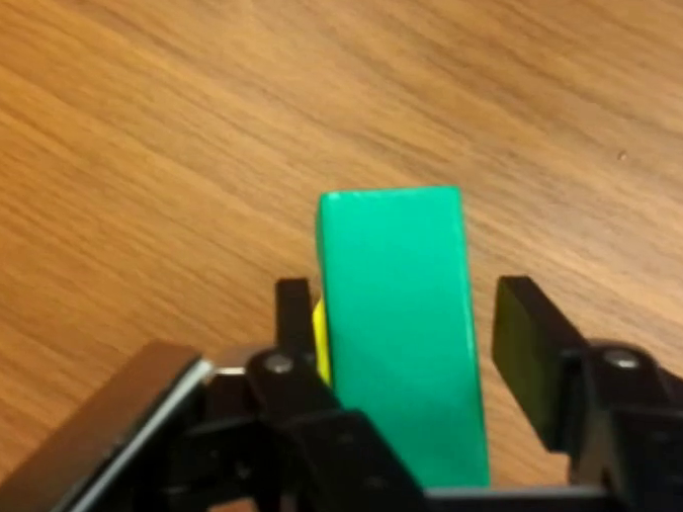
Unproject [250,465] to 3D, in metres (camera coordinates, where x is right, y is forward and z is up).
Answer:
(-0.015, 0.118, -0.033)

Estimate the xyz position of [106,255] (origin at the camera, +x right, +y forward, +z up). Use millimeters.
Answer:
(-75, 231, 0)

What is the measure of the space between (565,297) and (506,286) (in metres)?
0.08

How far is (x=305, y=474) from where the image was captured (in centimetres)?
9.3

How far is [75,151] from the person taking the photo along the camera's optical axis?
0.23 m

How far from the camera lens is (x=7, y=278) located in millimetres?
227

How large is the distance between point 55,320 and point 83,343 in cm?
1.2

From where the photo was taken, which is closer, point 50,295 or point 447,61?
point 50,295

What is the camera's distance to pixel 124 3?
24.4 centimetres

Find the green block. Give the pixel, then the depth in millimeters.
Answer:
(403, 332), 154 millimeters

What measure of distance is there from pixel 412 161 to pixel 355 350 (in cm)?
10.5

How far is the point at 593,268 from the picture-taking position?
240 millimetres

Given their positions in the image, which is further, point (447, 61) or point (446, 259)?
point (447, 61)

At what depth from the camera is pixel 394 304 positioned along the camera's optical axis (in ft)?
0.51

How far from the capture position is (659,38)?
9.95 inches

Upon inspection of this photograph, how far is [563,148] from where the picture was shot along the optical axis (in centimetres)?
24.6

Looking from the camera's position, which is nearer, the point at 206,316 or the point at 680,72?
the point at 206,316

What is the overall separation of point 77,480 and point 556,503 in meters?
0.06
